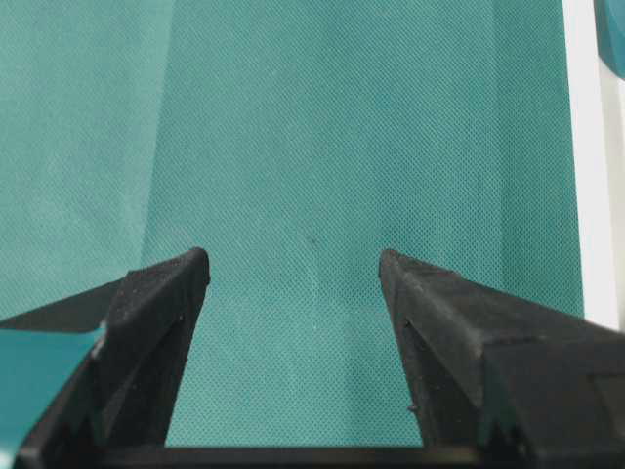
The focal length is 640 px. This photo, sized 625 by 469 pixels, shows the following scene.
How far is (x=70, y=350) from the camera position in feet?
0.286

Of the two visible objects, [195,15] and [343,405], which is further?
[195,15]

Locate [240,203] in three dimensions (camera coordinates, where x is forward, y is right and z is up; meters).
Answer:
(0.245, -0.026, 0.016)

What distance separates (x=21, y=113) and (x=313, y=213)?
0.391 feet

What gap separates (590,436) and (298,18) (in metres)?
0.221

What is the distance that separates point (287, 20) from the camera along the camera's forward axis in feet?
0.860

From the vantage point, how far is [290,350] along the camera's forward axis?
236 millimetres

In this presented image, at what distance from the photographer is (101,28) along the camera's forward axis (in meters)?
0.255

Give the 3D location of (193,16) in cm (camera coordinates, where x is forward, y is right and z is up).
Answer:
(25.9, -4.7, 9.3)

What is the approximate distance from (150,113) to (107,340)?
0.174 m

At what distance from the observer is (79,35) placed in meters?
0.253

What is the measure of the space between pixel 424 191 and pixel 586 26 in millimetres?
100

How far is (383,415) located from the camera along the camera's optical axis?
0.234 m

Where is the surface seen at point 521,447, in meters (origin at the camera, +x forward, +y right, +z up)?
(0.084, 0.028, -0.027)

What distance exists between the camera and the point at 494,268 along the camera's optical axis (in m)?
0.248

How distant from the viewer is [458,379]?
10.8cm

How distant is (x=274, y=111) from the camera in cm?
25.4

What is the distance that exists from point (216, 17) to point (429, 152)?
0.338 feet

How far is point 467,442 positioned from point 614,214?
17.3 centimetres

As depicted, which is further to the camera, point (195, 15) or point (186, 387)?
point (195, 15)
